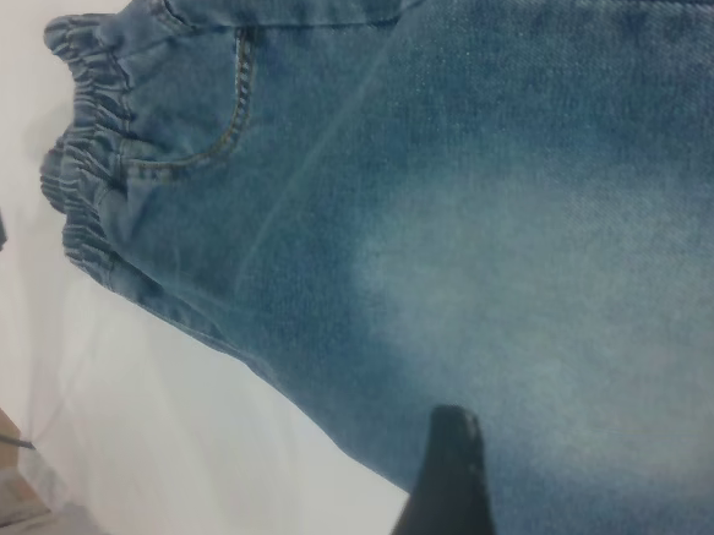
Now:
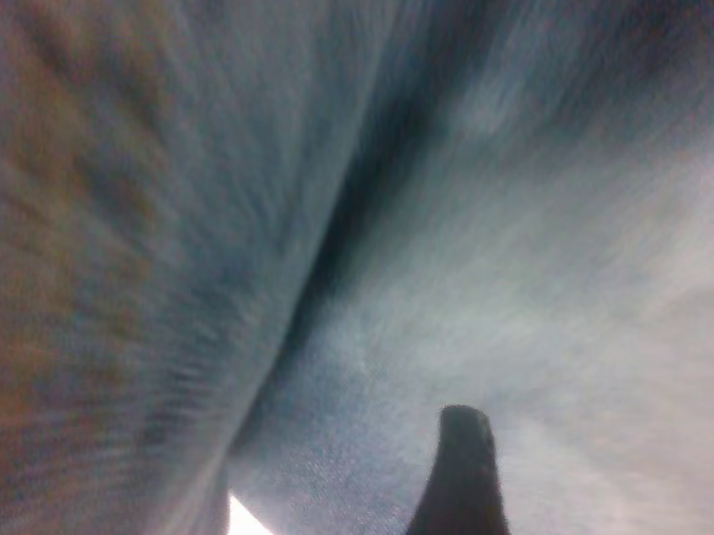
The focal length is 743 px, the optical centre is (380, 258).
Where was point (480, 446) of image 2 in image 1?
on the gripper
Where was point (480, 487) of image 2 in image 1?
on the gripper
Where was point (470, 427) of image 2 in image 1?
on the gripper
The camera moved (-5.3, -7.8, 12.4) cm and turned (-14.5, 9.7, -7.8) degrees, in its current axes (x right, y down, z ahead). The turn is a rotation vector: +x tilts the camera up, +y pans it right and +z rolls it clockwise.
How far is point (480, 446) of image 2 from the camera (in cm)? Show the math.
In image 1: it moves with the camera, so can't triangulate
Estimated depth ≈ 10.9 cm
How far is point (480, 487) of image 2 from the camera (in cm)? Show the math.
In image 1: it moves with the camera, so can't triangulate
Estimated depth ≈ 9.8 cm
